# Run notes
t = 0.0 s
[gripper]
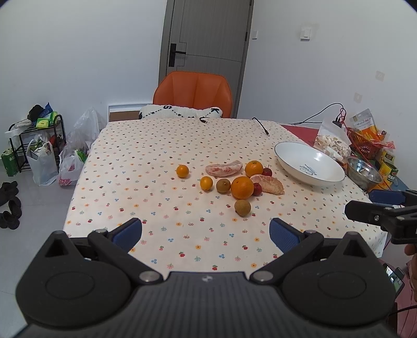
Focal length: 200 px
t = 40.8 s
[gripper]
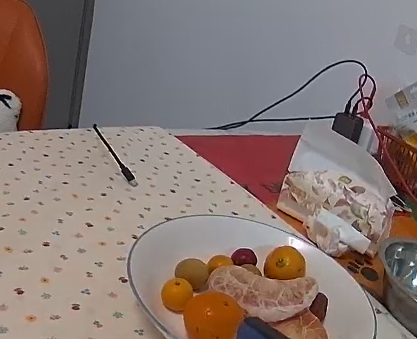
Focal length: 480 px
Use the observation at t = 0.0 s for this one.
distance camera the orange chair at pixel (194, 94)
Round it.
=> 1.14 m
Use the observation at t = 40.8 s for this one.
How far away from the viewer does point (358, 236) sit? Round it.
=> 0.52 m
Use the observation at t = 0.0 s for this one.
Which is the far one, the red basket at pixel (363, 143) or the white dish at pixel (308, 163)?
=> the red basket
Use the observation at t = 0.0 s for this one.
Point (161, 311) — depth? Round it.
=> 0.04 m
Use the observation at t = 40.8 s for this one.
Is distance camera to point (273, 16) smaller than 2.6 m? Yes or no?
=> yes
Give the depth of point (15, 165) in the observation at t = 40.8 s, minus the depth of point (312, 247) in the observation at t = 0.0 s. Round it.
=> 0.46 m
